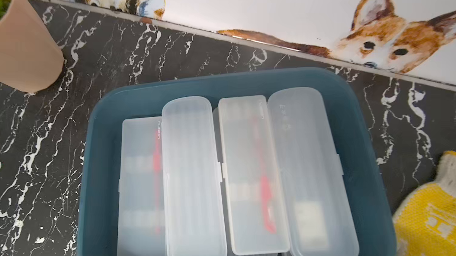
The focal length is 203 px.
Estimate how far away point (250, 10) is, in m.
0.353
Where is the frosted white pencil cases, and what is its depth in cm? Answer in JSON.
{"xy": [194, 187], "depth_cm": 27.0}
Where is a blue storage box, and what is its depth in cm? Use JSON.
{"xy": [94, 162], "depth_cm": 26.9}
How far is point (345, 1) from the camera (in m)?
0.299
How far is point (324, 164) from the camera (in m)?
0.256
